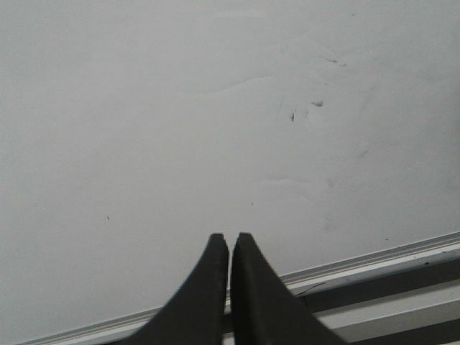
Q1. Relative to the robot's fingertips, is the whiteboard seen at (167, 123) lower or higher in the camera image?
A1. higher

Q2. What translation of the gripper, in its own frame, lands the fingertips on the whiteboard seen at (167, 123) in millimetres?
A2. 39 mm left; 11 mm up; 129 mm forward

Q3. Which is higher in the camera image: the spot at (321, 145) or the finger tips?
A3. the spot at (321, 145)

